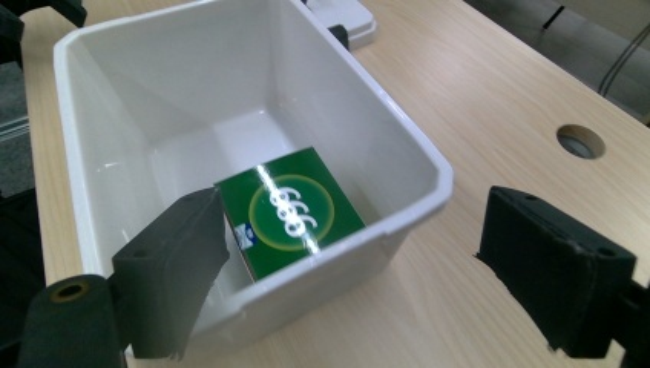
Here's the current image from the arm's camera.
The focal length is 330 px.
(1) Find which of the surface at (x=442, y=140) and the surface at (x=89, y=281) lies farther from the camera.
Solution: The surface at (x=442, y=140).
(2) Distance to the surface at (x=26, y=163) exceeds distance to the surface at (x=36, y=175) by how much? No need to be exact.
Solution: 81 centimeters.
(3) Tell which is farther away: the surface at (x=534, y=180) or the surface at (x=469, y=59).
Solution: The surface at (x=469, y=59).
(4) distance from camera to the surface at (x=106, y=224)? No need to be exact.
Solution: 17 centimeters.
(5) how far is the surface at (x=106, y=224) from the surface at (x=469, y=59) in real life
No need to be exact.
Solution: 44 centimeters.
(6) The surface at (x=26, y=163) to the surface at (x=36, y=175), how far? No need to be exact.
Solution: 109 centimeters.
